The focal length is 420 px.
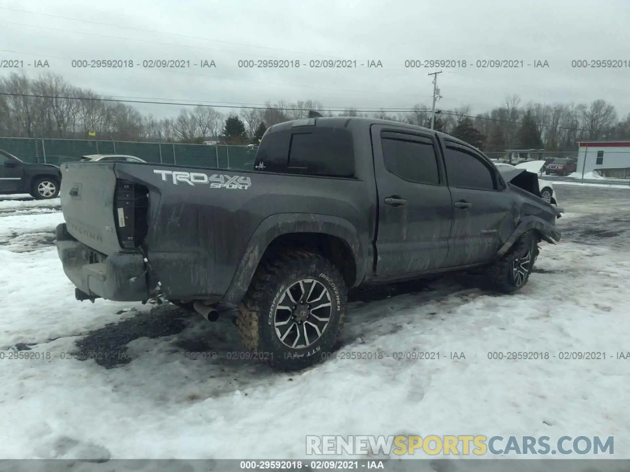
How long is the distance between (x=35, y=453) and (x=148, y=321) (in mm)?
2031

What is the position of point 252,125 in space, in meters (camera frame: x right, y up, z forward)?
(-7.32, 12.89, 49.25)

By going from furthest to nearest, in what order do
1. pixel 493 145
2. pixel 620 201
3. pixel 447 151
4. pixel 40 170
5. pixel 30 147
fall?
pixel 493 145 → pixel 30 147 → pixel 620 201 → pixel 40 170 → pixel 447 151

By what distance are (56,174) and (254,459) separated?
14103 mm

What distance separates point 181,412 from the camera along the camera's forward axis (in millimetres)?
2756

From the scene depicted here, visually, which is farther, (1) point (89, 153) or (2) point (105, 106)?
(2) point (105, 106)

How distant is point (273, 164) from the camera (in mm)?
4406

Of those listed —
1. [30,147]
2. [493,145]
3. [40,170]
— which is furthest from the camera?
[493,145]

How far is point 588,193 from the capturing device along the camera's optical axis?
71.2 ft

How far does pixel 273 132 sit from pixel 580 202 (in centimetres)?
1670

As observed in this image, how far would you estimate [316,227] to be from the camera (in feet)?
10.6

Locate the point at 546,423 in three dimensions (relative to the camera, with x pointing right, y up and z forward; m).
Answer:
(1.44, -1.17, 2.64)

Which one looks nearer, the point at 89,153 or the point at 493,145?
the point at 89,153

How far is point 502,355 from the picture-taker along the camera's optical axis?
11.4 feet

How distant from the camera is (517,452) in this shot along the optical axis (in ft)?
7.95

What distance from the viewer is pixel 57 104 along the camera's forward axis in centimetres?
4828

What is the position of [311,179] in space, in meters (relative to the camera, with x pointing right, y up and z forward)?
(-0.02, 0.44, 3.30)

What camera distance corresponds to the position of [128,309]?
15.2ft

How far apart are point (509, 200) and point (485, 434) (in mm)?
3253

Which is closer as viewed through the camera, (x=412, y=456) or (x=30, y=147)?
(x=412, y=456)

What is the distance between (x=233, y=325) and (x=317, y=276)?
1.42 m

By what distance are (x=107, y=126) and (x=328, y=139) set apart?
184 feet

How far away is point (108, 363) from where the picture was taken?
11.3ft
